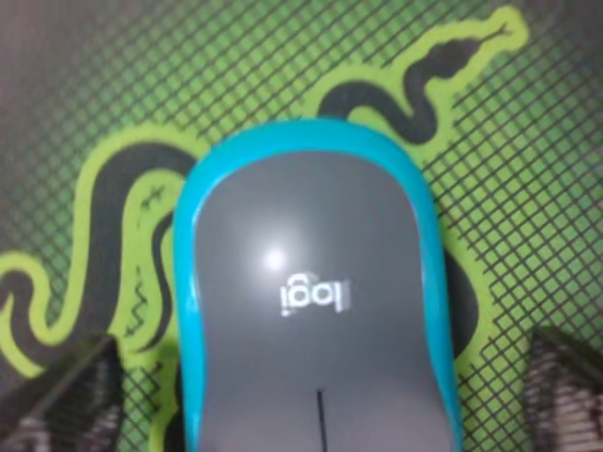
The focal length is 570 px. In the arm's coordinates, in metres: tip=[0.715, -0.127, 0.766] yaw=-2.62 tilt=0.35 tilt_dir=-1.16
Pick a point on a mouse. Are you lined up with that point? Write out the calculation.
Mouse: at (316, 293)
Going straight down, the gripper lands at: (321, 375)
Gap right in the image ≈ -0.002 m
Gap up in the image ≈ 0.019 m
Image right, in the arm's axes = (cos(yaw), sin(yaw)) = (cos(-2.62), sin(-2.62)) = (-0.867, -0.498)
Image up, in the arm's axes = (-sin(yaw), cos(yaw)) = (0.498, -0.867)
Move = gap right × image right + gap up × image up = -0.002 × (-0.867, -0.498) + 0.019 × (0.498, -0.867) = (0.011, -0.015) m
Goal = tip + move = (0.715, -0.127) + (0.011, -0.015) = (0.726, -0.142) m
Distance to move = √(0.011² + (-0.015)²) = 0.019 m
Lined up (within 0.02 m)? 0.019 < 0.02, so yes
